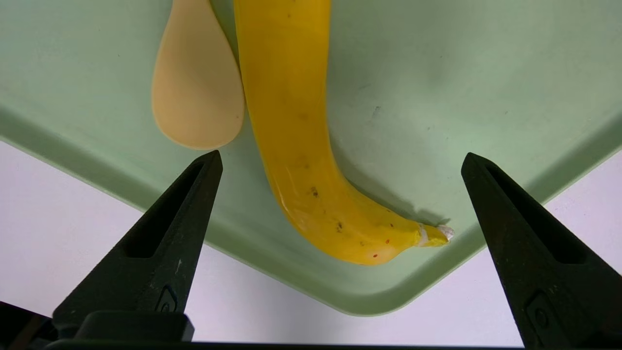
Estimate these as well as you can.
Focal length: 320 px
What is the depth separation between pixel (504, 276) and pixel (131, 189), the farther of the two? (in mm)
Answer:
About 75 mm
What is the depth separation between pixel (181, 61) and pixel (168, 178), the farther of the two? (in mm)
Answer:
About 34 mm
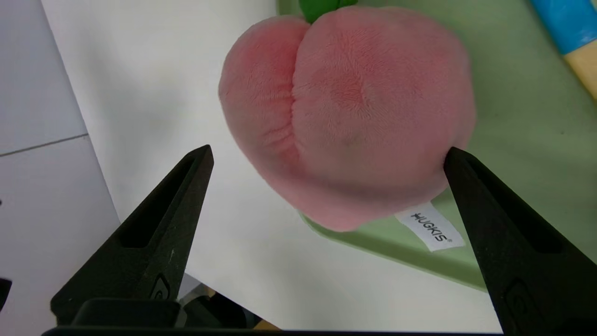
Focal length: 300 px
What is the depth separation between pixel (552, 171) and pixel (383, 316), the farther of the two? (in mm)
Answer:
About 105 mm
